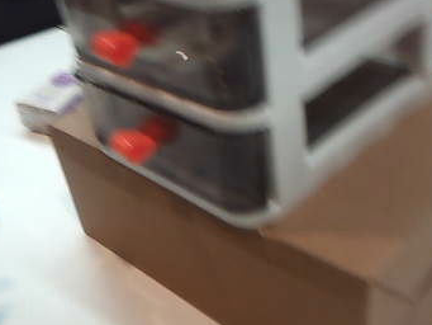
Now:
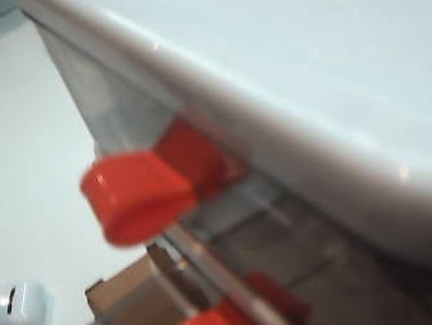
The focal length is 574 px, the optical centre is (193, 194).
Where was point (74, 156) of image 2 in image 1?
out of view
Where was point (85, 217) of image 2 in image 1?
[12, 146]
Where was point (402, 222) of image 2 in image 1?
out of view
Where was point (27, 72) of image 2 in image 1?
out of view
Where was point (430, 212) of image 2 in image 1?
out of view
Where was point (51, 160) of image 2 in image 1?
out of view
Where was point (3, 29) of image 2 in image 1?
out of view
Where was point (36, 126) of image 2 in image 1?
out of view
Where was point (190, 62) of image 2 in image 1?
out of view
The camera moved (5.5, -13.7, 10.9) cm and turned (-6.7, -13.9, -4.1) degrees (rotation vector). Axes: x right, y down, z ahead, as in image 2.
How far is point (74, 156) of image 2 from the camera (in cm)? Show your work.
Match in image 1: out of view, so can't triangulate
Estimated depth ≈ 52.3 cm
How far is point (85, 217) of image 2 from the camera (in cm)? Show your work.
Match in image 1: (12, 146)
Lens distortion: small
Corrected for the turn = (12, 146) rotated by (6.7, 13.9, 4.1) degrees = (161, 73)
Shift in y = 73 - 217 = -144 px
Pixels from centre = 73 - 194 = -121 px
Depth = (focal length × move down - pixels from centre × move ahead) / shift = (574 × (-13.7) - (-121) × 10.9) / (-144) = (-7863.8 - (-1318.9)) / (-144) = -6544.9 / (-144) = 45.5 cm
